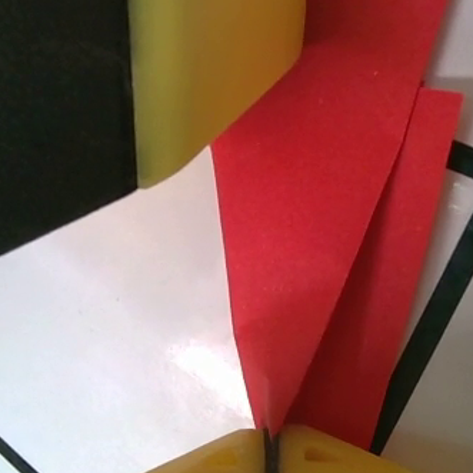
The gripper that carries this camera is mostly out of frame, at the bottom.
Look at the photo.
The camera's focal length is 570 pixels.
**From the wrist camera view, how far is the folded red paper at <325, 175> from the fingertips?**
Approx. 47 millimeters

